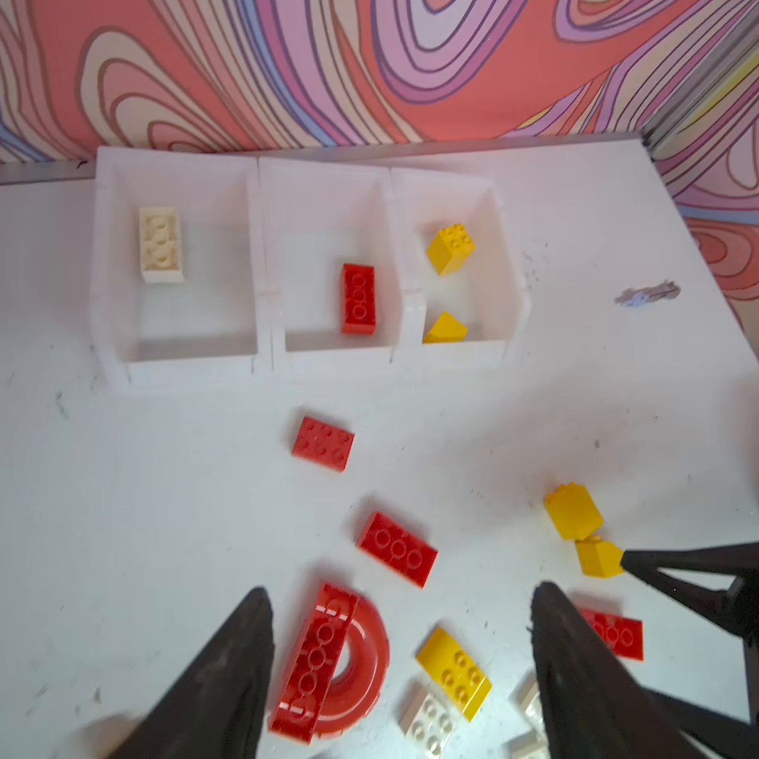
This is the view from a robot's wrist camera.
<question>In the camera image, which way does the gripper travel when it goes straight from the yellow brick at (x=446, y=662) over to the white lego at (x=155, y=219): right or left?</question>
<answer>left</answer>
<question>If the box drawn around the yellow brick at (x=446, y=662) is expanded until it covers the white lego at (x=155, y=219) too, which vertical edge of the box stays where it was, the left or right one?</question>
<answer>right</answer>
